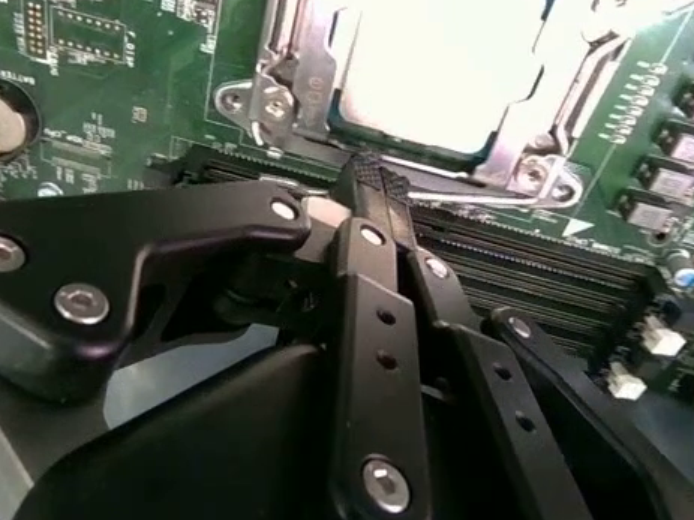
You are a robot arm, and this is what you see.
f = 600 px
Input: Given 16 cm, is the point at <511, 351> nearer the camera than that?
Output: Yep
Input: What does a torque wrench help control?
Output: How tightly a fastener is turned
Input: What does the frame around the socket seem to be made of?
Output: Shiny silver metal
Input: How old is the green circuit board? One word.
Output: Unknown
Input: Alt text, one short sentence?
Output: A black robotic gripper reaches toward a green circuit board.
